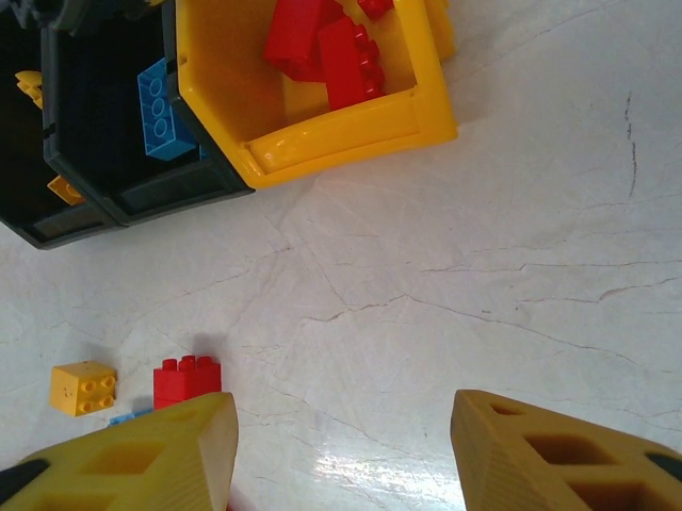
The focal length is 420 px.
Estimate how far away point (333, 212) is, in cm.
25.3
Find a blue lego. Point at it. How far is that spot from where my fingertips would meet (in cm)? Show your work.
Where the fingertips would meet: pixel (342, 414), depth ≈ 9.3 cm
Blue lego: pixel (168, 138), depth ≈ 29.6 cm
Forward = object depth - fingertip depth = 29.6 - 9.3 = 20.3 cm
Right of the fingertips ≈ -12.0 cm
Down from the fingertips ≈ -11.9 cm
Straight-line distance = √(forward² + right² + down²) = √(20.3² + (-12.0)² + (-11.9)²) = 26.4 cm
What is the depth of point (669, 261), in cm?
17.2
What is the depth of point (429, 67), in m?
0.170
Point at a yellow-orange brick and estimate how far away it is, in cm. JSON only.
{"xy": [81, 388], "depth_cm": 32.4}
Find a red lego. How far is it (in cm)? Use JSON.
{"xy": [354, 75], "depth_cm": 21.3}
